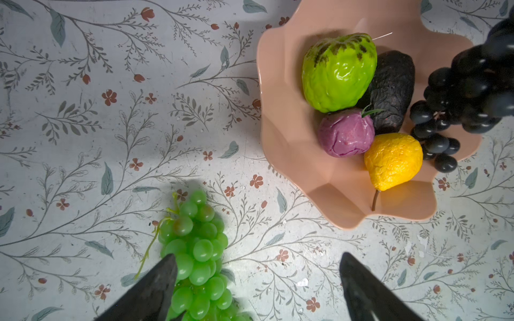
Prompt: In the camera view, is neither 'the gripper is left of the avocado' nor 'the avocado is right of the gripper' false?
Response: Yes.

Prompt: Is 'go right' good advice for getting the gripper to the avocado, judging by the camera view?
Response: Yes.

